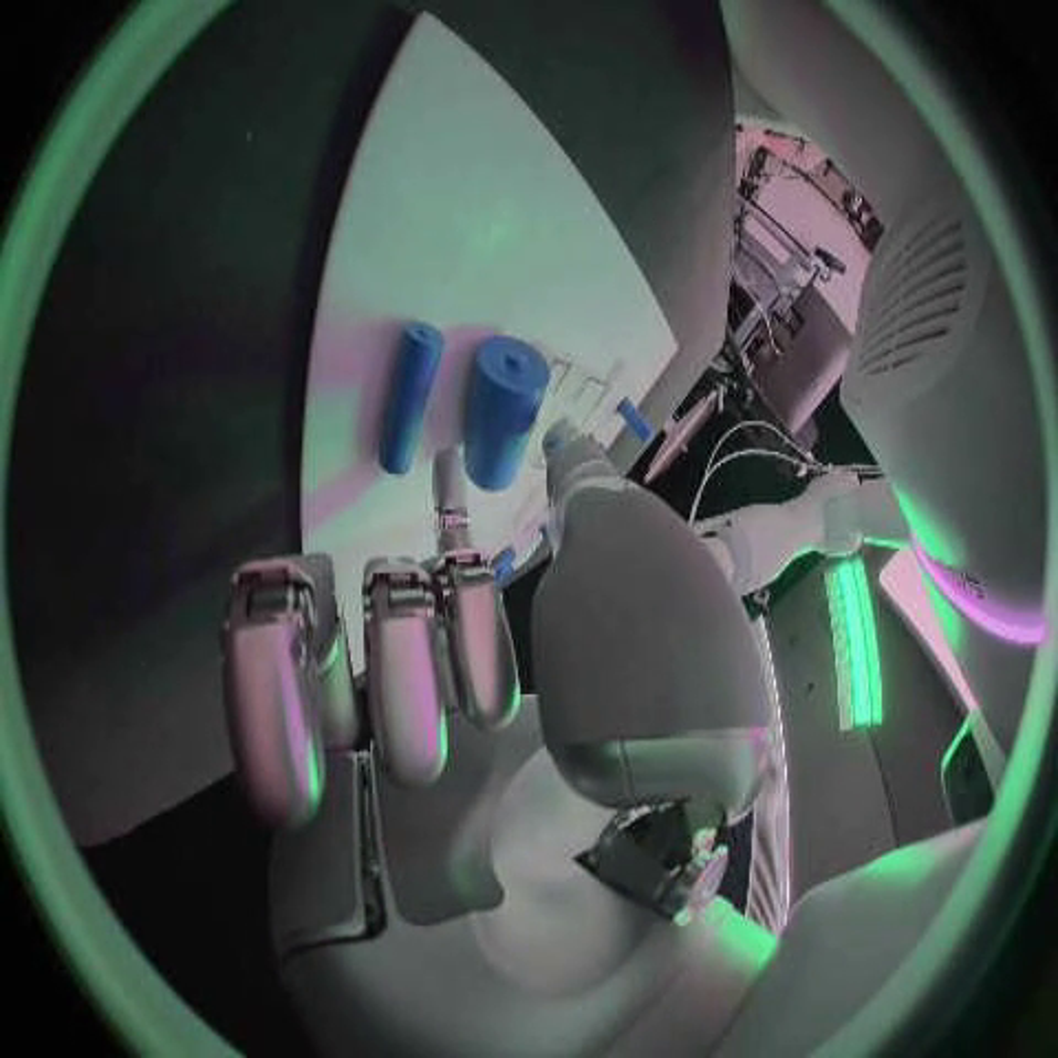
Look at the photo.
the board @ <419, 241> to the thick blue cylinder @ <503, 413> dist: 6.4 cm
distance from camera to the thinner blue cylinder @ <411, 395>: 9.7 cm
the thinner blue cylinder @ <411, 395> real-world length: 5.0 cm
